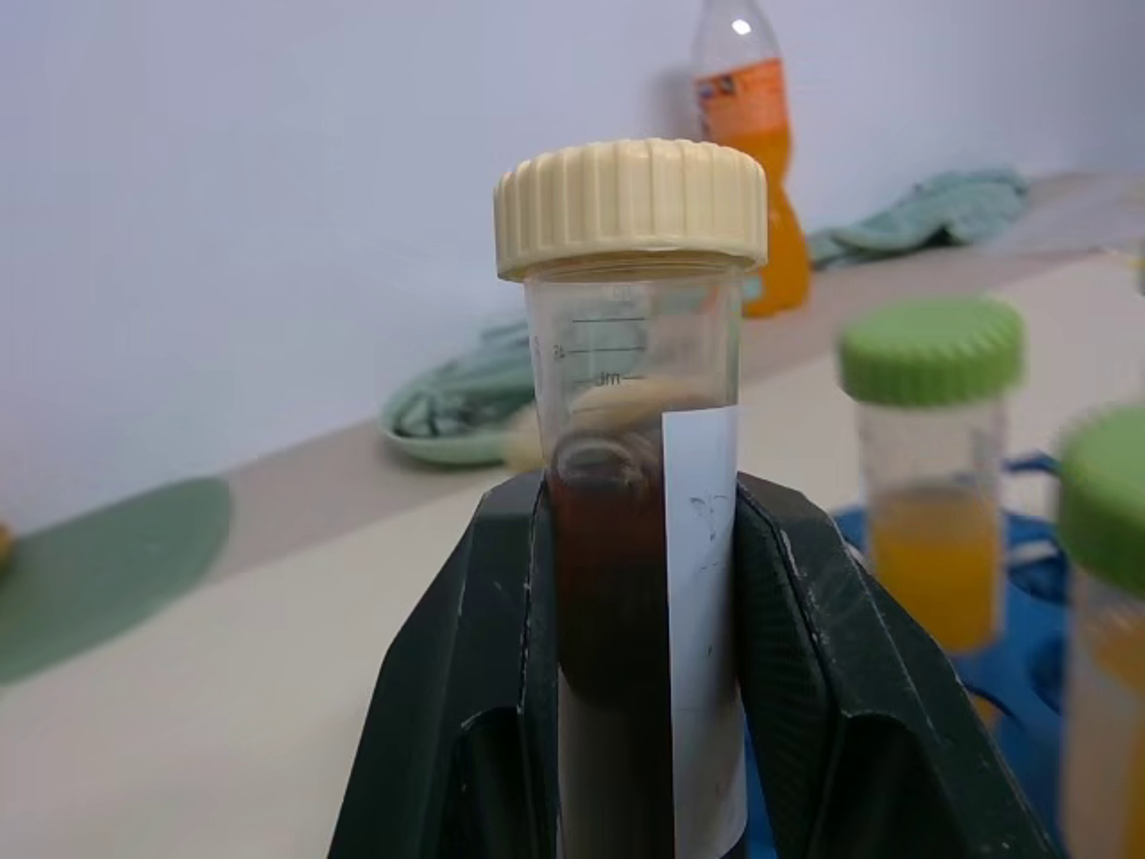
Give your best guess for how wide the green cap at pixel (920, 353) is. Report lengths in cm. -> About 3.4 centimeters.
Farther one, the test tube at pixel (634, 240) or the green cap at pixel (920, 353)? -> I think the green cap.
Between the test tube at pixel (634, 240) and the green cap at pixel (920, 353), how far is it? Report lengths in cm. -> Around 8.6 centimeters.
